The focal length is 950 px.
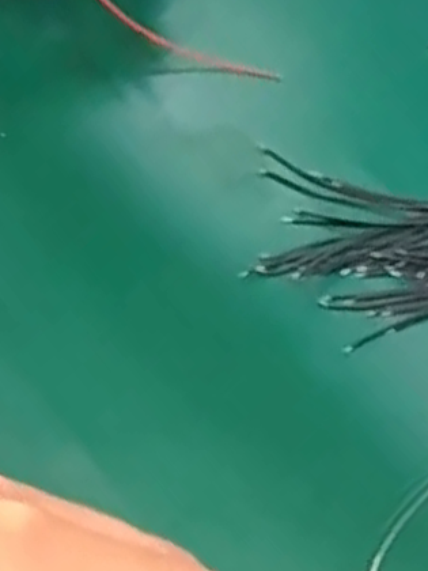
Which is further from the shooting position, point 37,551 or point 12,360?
point 12,360

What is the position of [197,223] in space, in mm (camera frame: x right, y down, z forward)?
(-8, -28, 429)

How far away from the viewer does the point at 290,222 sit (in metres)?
0.44

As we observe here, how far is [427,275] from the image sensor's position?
1.383 feet

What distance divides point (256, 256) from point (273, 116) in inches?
6.36

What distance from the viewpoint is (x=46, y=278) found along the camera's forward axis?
406 mm

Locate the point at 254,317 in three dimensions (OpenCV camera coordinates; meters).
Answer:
(0.017, 0.014, 0.404)

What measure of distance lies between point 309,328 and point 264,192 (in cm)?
7.6

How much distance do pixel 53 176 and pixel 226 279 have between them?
0.10 m

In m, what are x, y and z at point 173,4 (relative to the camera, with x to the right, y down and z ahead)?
(-0.024, -0.159, 0.547)

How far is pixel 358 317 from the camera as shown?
0.41 meters

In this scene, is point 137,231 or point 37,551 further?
point 137,231

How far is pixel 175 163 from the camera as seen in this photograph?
1.478 ft

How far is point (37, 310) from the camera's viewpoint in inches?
15.64

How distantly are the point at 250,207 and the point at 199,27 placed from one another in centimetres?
16.2

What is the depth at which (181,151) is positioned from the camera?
0.46 meters

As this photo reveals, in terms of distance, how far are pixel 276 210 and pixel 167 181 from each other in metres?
0.05

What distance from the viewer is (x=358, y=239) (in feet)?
1.42

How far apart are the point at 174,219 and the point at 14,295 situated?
0.08 meters

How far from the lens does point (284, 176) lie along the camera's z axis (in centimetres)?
45.6
